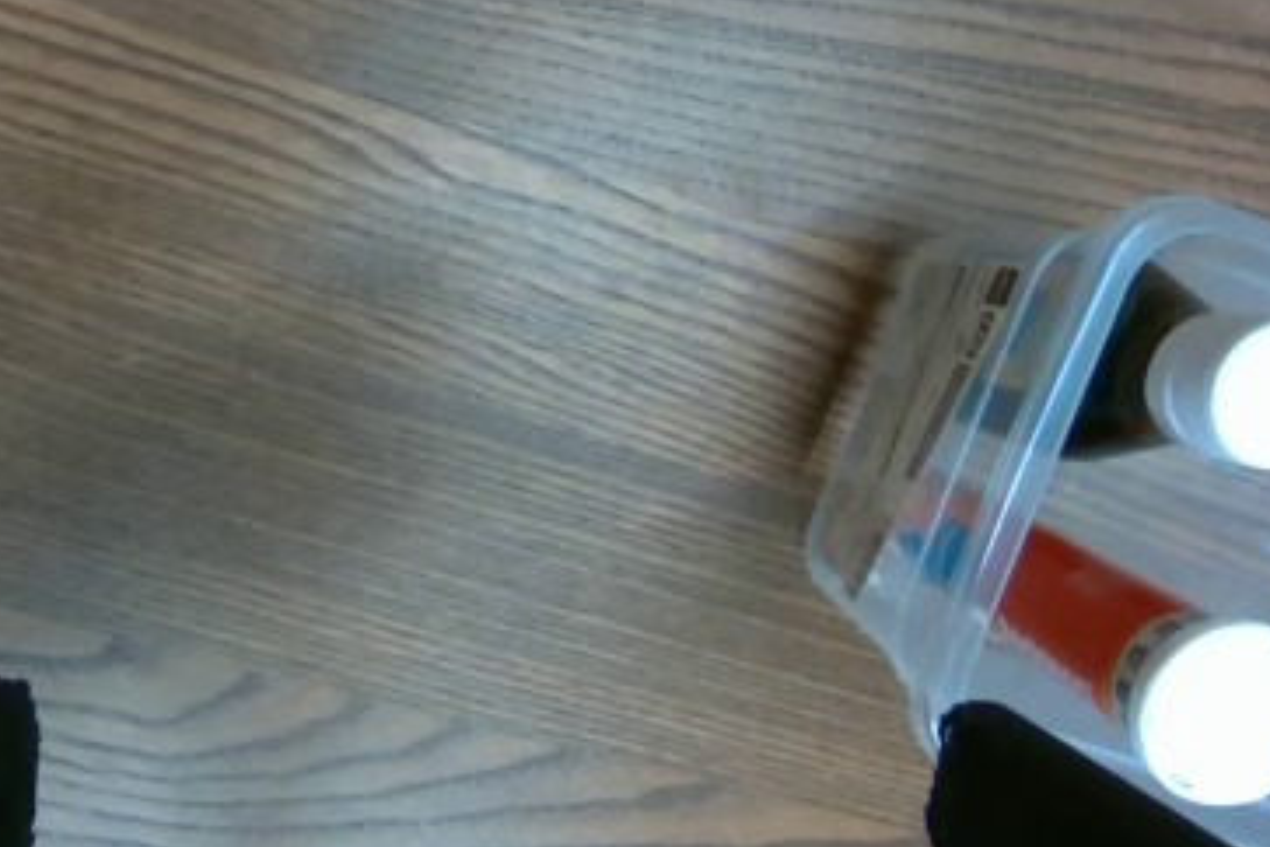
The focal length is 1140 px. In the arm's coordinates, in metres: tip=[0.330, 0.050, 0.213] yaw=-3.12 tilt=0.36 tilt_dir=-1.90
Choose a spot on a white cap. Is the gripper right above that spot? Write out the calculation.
White cap: at (1250, 383)
Where the gripper would land: (371, 368)
Gap right in the image ≈ 0.163 m
Gap up in the image ≈ 0.012 m
Image right, in the arm's axes = (cos(yaw), sin(yaw)) = (cos(-3.12), sin(-3.12)) = (-1.000, -0.022)
Image up, in the arm's axes = (-sin(yaw), cos(yaw)) = (0.022, -1.000)
Move = gap right * image right + gap up * image up = 0.163 * (-1.000, -0.022) + 0.012 * (0.022, -1.000) = (-0.163, -0.016) m
Goal = tip + move = (0.330, 0.050) + (-0.163, -0.016) = (0.167, 0.034) m
Length of the move = sqrt((-0.163)^2 + (-0.016)^2) = 0.164 m
Lined up (within 0.02 m)? 0.164 >= 0.02, so no
